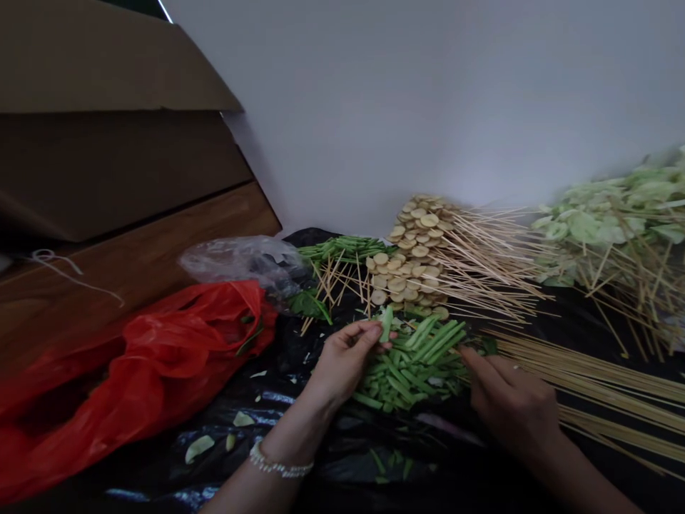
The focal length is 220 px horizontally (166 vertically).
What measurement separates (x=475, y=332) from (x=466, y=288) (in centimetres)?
10.3

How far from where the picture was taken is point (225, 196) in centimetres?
58.2

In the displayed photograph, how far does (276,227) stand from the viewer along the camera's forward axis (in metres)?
0.773

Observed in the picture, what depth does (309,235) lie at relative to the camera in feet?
2.219

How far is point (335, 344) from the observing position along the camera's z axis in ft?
0.933

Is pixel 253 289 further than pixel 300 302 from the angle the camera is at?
No

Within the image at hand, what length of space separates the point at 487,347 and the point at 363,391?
0.208m

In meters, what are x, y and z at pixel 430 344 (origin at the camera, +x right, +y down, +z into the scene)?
(0.105, 0.138, 0.245)

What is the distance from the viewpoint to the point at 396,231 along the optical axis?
1.402 ft

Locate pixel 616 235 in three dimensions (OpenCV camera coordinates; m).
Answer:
(0.446, -0.048, 0.273)

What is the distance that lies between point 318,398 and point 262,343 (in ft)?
0.578

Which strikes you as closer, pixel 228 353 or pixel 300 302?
pixel 228 353

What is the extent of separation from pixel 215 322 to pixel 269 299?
11.6cm

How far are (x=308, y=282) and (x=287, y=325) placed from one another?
12.6 centimetres

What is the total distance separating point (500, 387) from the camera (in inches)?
6.80

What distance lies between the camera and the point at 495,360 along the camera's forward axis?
0.666 ft

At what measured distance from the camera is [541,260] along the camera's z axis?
0.402 m

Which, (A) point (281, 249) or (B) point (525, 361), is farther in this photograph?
(A) point (281, 249)

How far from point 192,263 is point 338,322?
29.9cm

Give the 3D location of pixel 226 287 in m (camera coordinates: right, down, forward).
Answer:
(-0.177, 0.065, 0.408)

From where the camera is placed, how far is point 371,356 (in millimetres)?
326
